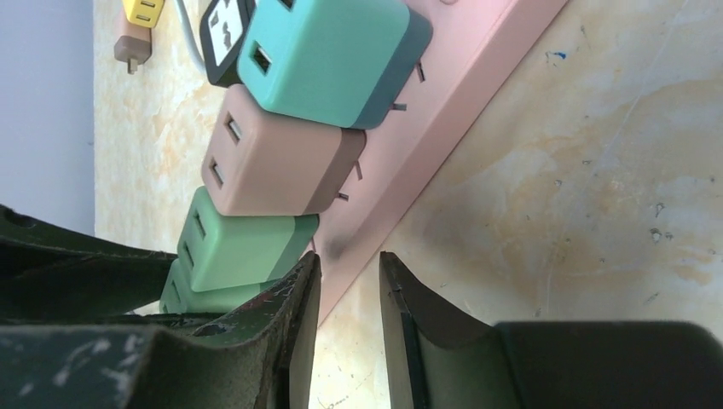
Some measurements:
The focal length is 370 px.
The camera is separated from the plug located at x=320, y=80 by 0.104 m.
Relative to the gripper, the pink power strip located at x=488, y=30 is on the right.
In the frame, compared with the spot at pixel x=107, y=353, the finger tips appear higher.
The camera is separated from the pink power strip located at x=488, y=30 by 0.104 m.
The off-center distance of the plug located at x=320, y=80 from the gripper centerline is 0.008 m to the left.
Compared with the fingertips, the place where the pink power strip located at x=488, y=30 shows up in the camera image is higher.
